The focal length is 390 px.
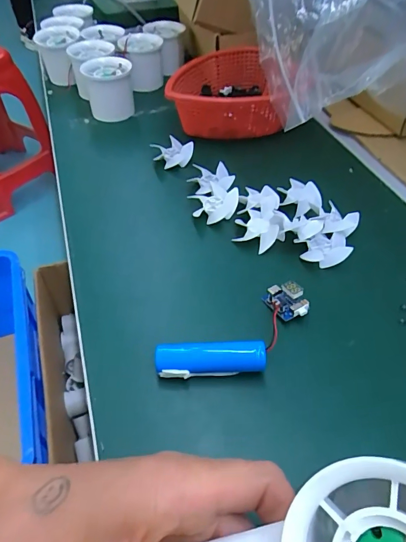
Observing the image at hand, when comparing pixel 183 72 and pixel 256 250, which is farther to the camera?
pixel 183 72

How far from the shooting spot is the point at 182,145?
0.402 meters

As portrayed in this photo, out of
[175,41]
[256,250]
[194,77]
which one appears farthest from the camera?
[175,41]

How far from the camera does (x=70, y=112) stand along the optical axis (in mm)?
483

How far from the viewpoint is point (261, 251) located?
314mm

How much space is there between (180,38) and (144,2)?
0.479 ft

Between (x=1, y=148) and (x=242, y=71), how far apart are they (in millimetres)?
1526

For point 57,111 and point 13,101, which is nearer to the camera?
point 57,111

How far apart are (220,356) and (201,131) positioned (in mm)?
269

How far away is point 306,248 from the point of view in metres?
0.310

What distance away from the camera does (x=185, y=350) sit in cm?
23.8

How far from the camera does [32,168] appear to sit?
1.465 m

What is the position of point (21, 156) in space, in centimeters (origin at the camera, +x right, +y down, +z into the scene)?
(-77.7, -49.1, 168.8)

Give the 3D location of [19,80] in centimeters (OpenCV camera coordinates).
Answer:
(-59.9, -62.2, 129.1)

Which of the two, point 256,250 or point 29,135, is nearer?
point 256,250

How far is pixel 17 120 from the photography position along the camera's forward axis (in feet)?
5.009

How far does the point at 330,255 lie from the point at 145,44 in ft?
1.225

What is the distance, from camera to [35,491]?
15.3 centimetres

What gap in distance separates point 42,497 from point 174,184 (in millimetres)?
289

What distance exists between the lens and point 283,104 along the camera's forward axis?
28.8cm

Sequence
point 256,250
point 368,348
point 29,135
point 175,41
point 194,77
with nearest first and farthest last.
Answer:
point 368,348 → point 256,250 → point 194,77 → point 175,41 → point 29,135

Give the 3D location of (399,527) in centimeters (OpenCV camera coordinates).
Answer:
(5.7, 7.4, 11.4)
